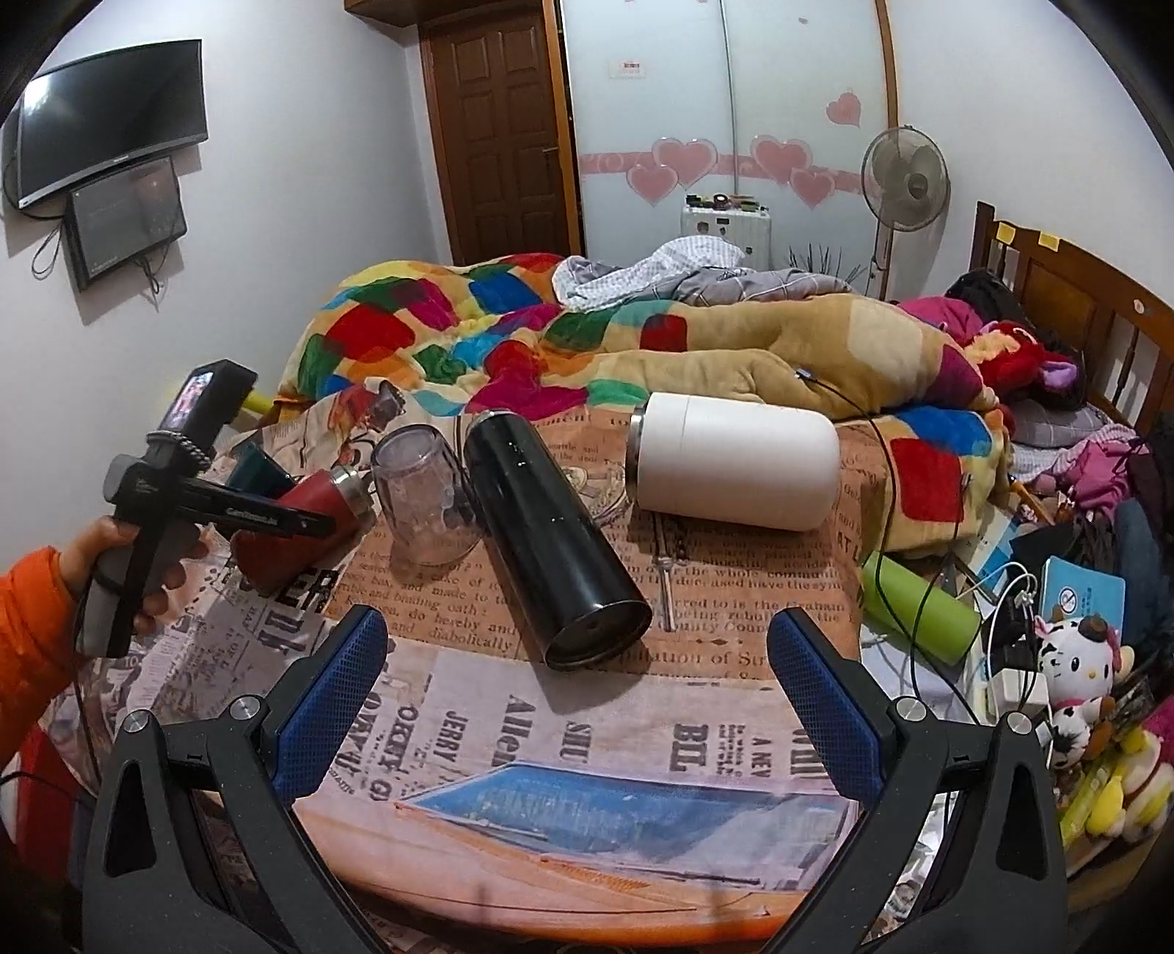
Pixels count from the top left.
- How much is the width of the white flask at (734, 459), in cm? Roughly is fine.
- 8 centimeters.
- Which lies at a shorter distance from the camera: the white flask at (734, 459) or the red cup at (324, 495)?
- The white flask.
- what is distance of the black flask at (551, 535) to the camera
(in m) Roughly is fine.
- 0.25 meters.
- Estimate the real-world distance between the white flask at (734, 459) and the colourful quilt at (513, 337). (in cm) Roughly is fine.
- 59 centimeters.
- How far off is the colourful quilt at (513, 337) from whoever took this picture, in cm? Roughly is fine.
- 77 centimeters.
